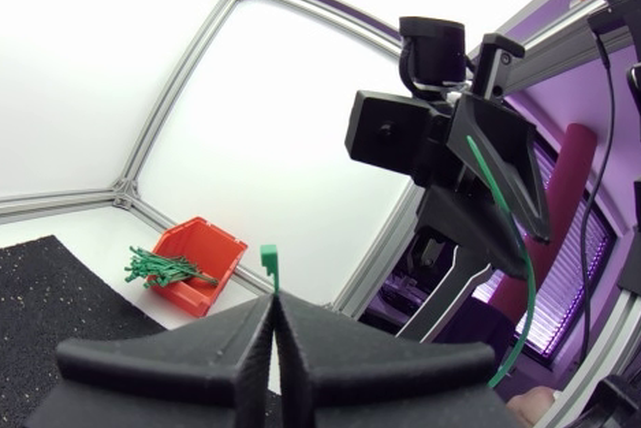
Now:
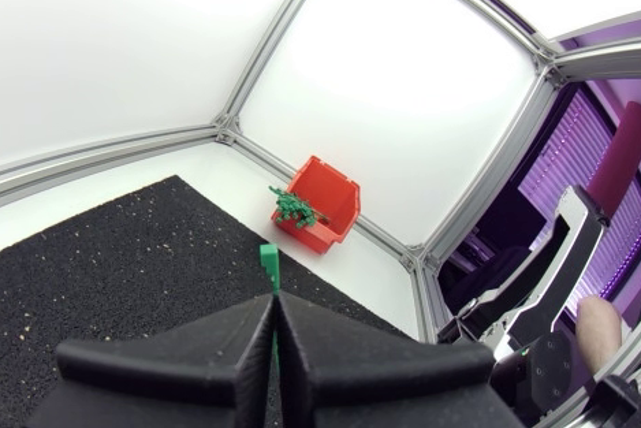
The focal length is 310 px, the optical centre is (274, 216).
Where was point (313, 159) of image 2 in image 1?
[198, 220]
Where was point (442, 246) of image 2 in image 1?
[352, 303]
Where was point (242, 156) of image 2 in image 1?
[138, 220]
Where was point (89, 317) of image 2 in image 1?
out of view
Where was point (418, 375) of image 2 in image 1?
on the gripper
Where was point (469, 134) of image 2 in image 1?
[372, 180]
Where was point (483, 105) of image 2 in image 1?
hidden
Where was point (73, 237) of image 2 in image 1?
out of view
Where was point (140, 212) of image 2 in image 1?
[5, 266]
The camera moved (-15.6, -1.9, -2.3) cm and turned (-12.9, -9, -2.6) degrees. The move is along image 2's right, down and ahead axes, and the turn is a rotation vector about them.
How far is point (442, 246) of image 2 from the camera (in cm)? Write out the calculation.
Match in image 1: (352, 303)
Lens distortion: too large to triangulate
Estimated depth ≈ 79.9 cm
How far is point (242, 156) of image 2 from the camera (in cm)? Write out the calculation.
Match in image 1: (138, 220)
Lens distortion: too large to triangulate
Estimated depth ≈ 87.5 cm
